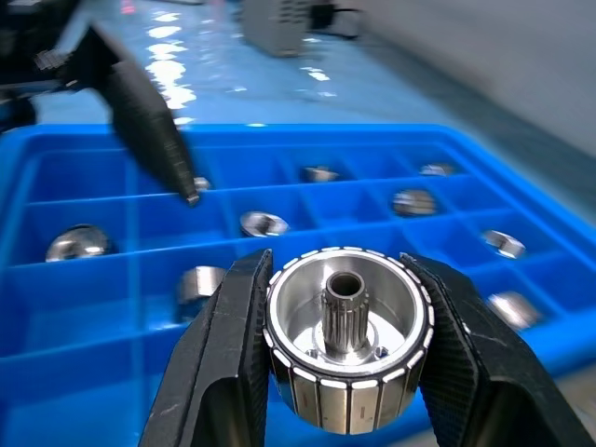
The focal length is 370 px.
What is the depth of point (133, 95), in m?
0.12
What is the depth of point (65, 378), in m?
0.15
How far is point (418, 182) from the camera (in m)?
0.30
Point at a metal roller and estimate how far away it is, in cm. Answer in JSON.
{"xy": [350, 314], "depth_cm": 7.3}
